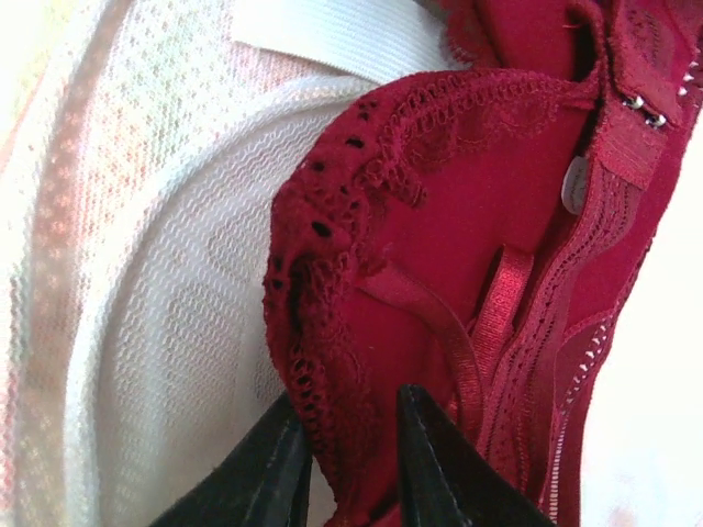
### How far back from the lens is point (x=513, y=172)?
I'd estimate 105mm.

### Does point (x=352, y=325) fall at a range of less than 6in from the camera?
Yes.

